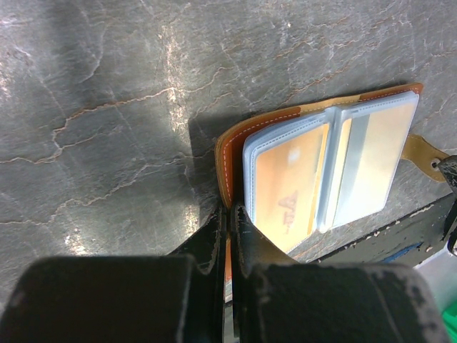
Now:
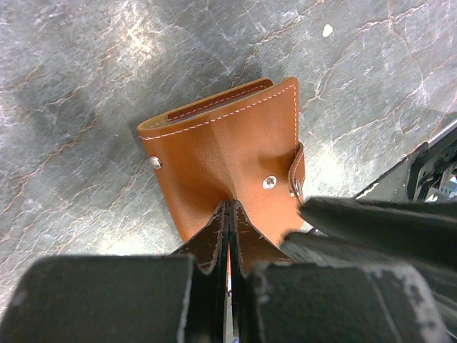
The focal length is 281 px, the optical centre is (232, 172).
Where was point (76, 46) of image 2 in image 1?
[367, 12]
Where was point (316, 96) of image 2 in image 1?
[439, 111]
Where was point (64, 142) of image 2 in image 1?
[325, 75]
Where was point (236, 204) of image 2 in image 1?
moved
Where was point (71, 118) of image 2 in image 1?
[338, 60]
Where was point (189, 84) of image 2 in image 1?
[394, 67]
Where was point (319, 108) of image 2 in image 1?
[436, 121]
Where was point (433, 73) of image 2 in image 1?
out of view
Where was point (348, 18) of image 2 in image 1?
out of view
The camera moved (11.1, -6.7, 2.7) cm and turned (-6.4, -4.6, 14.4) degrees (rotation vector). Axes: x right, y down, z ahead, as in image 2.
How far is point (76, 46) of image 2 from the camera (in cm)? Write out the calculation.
Match in image 1: (367, 12)
Lens distortion: small
Corrected for the turn = (367, 12) rotated by (6.4, 4.6, -14.4) degrees = (354, -76)
Shift in x = 354 − 76 = 278 px
Pixels from centre = 354 − 232 = 122 px
Depth = (focal length × move right − pixels from centre × move ahead) / shift = (281 × 11.1 − 122 × 2.7) / 278 = (3119.1 − 329.4) / 278 = 2789.7 / 278 = 10.0 cm
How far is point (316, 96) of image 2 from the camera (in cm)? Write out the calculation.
Match in image 1: (439, 111)
Lens distortion: small
Corrected for the turn = (439, 111) rotated by (6.4, 4.6, -14.4) degrees = (457, 13)
Shift in x = 457 − 316 = 141 px
Pixels from centre = 457 − 232 = 225 px
Depth = (focal length × move right − pixels from centre × move ahead) / shift = (281 × 11.1 − 225 × 2.7) / 141 = (3119.1 − 607.5) / 141 = 2511.6 / 141 = 17.8 cm
